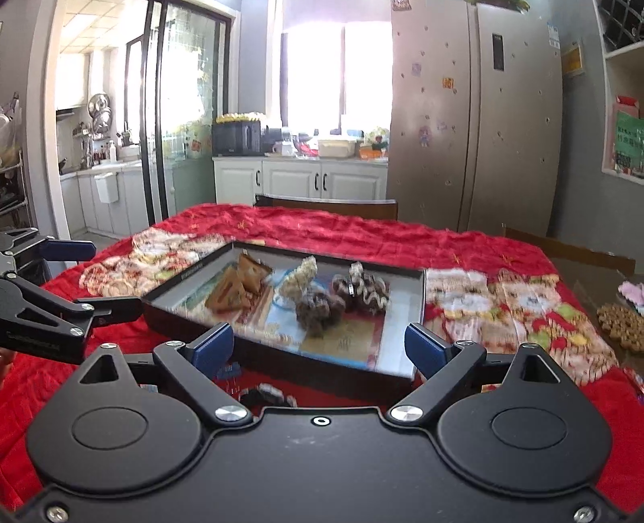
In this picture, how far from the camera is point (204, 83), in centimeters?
206.0 centimeters

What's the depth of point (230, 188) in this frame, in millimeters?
2222 millimeters

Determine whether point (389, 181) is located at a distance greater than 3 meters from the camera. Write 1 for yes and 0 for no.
0

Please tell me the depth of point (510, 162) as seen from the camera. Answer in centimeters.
121.1 centimeters

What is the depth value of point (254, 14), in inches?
77.4 inches

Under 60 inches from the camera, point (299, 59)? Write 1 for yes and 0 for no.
0

